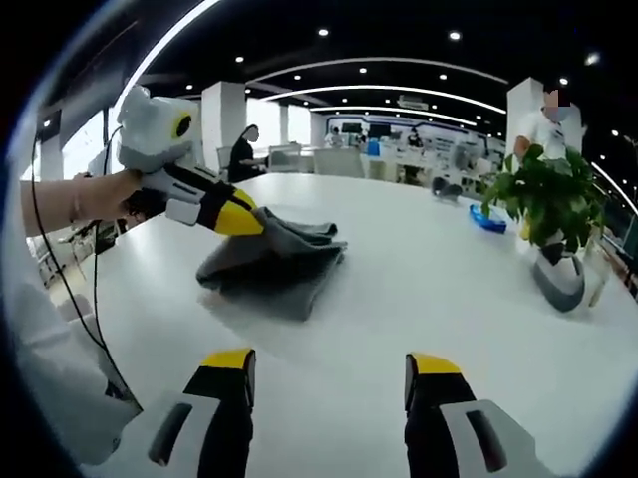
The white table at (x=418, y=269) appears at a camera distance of 337 millimeters.
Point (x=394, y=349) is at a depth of 203 millimeters.
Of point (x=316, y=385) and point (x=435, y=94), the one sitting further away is point (x=435, y=94).
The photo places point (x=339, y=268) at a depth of 338 millimeters.
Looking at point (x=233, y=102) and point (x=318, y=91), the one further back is point (x=318, y=91).
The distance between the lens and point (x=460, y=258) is 370 millimeters.
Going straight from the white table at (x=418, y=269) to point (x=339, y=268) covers 136 millimeters.
